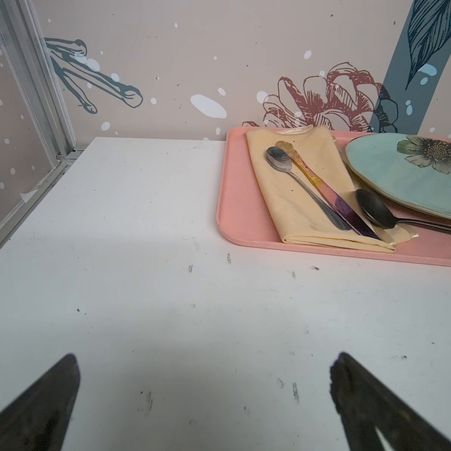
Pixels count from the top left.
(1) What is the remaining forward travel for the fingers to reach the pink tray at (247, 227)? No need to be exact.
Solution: 0.19 m
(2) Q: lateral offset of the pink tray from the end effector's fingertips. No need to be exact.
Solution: right by 0.05 m
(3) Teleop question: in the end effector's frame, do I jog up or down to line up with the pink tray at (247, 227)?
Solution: down
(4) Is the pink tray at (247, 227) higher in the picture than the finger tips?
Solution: yes
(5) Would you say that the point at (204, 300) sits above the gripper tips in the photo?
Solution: yes
